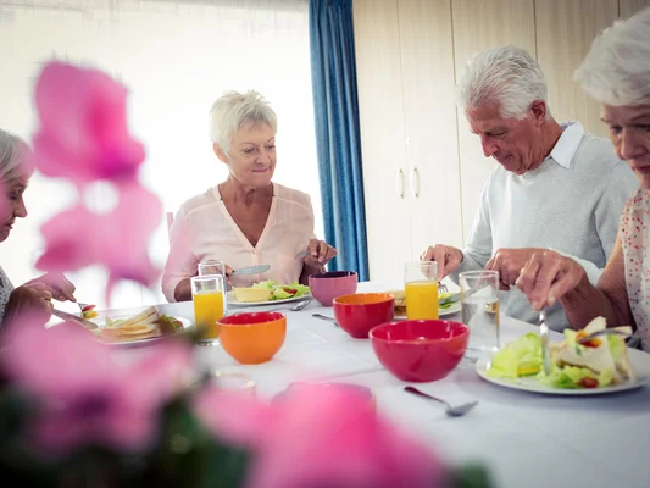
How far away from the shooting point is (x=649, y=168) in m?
1.16

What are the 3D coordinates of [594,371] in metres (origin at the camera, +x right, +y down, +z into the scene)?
(0.39, 0.19, 0.87)

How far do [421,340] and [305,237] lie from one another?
1531 mm

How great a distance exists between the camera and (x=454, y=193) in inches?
132

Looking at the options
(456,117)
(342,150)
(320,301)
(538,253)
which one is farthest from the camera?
(342,150)

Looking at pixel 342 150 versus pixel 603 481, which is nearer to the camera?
pixel 603 481

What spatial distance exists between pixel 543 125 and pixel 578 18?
108 centimetres

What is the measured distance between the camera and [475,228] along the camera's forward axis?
2.14m

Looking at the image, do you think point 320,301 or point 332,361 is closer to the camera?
point 332,361

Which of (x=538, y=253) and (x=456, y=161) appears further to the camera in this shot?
(x=456, y=161)

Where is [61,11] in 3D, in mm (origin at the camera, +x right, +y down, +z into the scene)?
(-1507, -1329, 3466)

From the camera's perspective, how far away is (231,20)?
390 cm

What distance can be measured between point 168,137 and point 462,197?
5.91 ft

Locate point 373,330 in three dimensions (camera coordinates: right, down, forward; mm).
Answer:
(85, 150, 1045)

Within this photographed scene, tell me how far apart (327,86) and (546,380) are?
3.49 m

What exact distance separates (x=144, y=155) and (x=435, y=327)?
0.89 m

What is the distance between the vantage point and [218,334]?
1175mm

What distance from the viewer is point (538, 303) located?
110 centimetres

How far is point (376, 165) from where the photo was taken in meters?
4.14

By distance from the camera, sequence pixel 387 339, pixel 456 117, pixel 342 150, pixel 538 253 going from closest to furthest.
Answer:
pixel 387 339, pixel 538 253, pixel 456 117, pixel 342 150

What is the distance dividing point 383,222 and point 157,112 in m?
1.63

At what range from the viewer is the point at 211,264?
1.62m

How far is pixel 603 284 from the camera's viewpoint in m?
1.40
